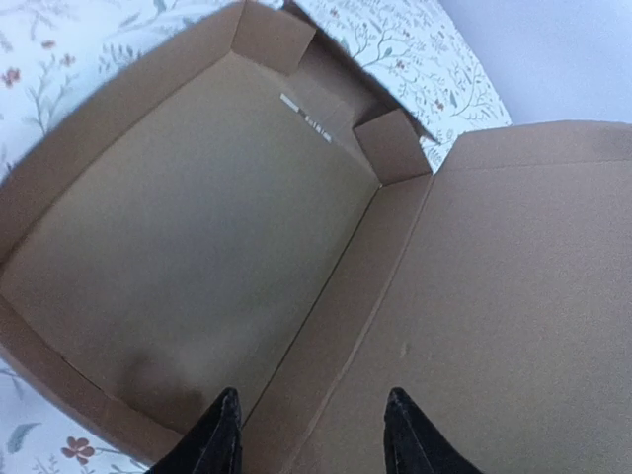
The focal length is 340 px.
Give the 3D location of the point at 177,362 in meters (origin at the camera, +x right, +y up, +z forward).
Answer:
(-0.081, -0.078, 0.180)

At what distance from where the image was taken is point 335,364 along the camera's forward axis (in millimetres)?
183

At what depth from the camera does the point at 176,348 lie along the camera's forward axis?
182 mm

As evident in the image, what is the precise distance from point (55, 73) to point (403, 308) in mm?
284

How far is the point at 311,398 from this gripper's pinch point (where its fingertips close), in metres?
0.090

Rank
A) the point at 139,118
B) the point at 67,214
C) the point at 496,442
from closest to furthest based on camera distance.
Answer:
1. the point at 496,442
2. the point at 67,214
3. the point at 139,118

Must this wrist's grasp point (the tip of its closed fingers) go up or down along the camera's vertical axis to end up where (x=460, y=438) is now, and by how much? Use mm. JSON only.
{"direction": "down", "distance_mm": 31}

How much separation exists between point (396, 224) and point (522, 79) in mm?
568

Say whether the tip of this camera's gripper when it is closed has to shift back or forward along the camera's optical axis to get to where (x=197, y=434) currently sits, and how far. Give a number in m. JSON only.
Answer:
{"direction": "back", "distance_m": 0.027}

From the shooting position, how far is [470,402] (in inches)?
4.72

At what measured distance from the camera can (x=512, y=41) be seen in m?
0.530

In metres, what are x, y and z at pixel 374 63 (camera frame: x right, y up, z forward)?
(0.072, 0.197, 0.356)

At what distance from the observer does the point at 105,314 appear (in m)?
0.166

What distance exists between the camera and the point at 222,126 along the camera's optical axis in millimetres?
236

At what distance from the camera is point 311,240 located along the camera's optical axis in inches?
9.89

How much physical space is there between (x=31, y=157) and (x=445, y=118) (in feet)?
1.435

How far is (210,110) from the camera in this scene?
234 mm

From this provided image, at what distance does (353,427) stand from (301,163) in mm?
194

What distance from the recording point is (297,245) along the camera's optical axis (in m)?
0.244

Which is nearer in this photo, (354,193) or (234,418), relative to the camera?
(234,418)

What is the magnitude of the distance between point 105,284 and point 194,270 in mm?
57

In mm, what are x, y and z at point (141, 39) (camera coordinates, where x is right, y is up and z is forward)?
(-137, 155, 216)

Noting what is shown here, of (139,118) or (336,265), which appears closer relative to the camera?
(139,118)

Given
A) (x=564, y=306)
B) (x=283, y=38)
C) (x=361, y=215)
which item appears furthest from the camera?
(x=361, y=215)

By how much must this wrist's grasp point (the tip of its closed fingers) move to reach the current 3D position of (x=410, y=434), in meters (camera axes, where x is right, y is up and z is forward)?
(0.023, 0.004, -0.024)

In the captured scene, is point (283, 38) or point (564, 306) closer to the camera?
point (564, 306)

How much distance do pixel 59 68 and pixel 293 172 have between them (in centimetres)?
20.1
